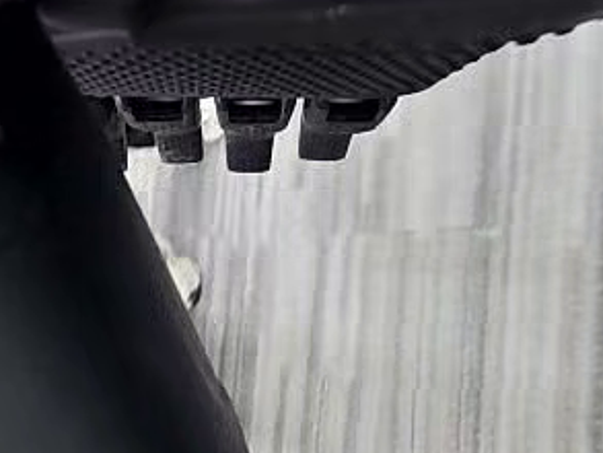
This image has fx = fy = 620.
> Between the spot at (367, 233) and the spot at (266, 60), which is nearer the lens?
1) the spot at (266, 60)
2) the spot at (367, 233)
1) the spot at (266, 60)
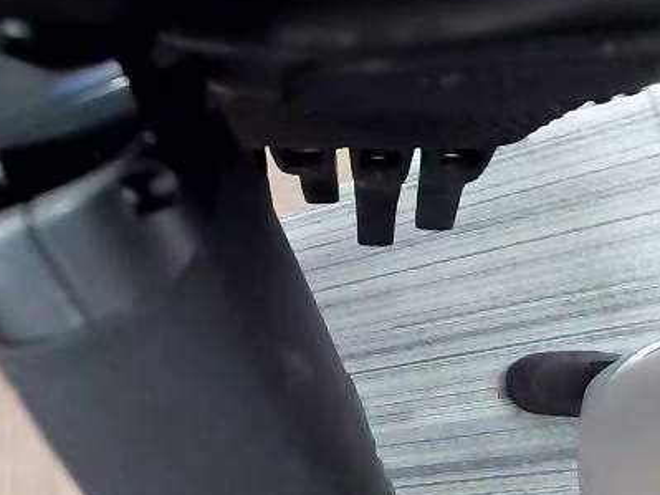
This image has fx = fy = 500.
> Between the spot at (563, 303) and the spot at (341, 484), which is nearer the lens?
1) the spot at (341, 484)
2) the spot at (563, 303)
1) the spot at (341, 484)
